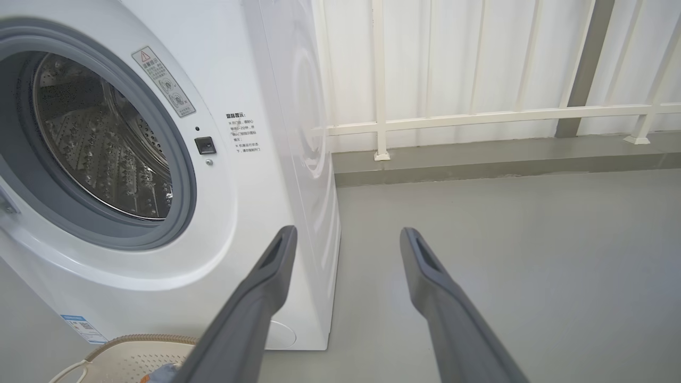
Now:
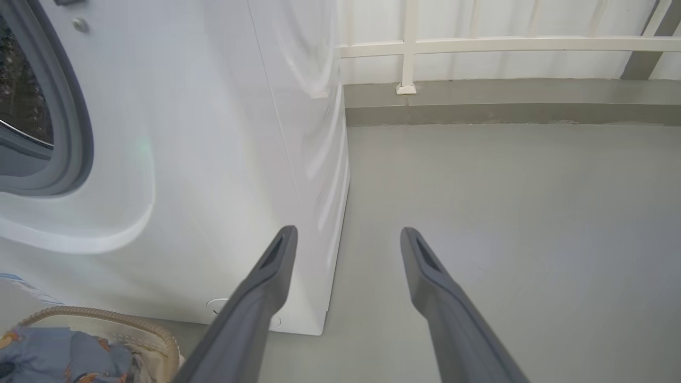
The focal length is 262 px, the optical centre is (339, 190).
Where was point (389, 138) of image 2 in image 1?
[371, 196]
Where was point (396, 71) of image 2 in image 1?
[373, 142]
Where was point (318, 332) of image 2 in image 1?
[324, 347]
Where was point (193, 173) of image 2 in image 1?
[256, 230]
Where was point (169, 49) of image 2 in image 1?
[259, 175]
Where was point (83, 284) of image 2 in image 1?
[142, 320]
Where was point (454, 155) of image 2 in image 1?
[423, 207]
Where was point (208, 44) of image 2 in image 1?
[277, 174]
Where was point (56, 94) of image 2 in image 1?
[182, 190]
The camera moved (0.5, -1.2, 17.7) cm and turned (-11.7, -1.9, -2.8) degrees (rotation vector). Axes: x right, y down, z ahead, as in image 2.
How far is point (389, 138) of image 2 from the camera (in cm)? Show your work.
Same point in image 1: (371, 196)
Lens distortion: small
Without the rotation = (371, 196) rotated by (11.7, 1.9, 2.8) degrees = (381, 144)
Disparity in x = 381 - 389 = -8 px, too small to triangulate
Depth ≈ 85.1 cm
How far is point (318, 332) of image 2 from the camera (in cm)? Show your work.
Same point in image 1: (324, 347)
Lens distortion: small
Without the rotation = (324, 347) rotated by (11.7, 1.9, 2.8) degrees = (328, 281)
Disparity in y = 281 - 332 = -51 px
Pixels from centre = 281 - 190 = 91 px
Depth = (focal length * move down - pixels from centre * move ahead) / disparity = (262 * (-1.2) - 91 * 17.7) / (-51) = (-314.4 - 1610.7) / (-51) = -1925.1 / (-51) = 37.7 cm
